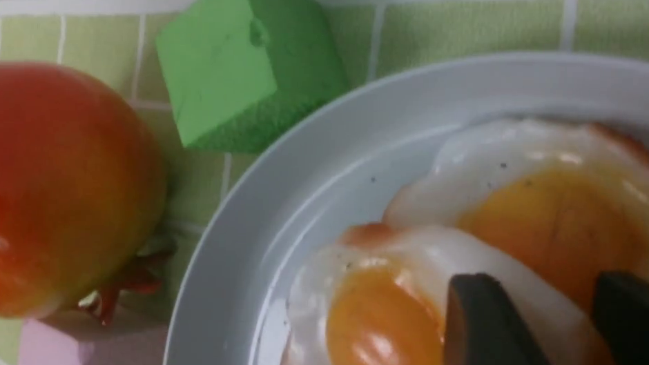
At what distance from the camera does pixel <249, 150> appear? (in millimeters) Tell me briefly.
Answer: About 183 millimeters from the camera.
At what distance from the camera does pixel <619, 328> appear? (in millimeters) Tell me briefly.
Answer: About 102 millimeters from the camera.
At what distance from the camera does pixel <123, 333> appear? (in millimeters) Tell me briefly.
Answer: About 197 millimeters from the camera.
